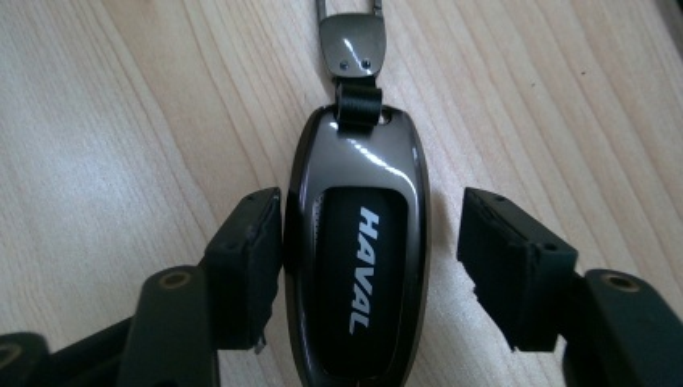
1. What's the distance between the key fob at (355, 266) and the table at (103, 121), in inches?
3.6 inches
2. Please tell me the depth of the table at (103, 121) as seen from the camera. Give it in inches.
4.4 inches
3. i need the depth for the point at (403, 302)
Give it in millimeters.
97 millimeters
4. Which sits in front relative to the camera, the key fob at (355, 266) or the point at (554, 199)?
The key fob at (355, 266)
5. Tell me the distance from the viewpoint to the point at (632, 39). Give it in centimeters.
12.0 centimeters
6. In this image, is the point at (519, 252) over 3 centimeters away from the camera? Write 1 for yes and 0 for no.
1
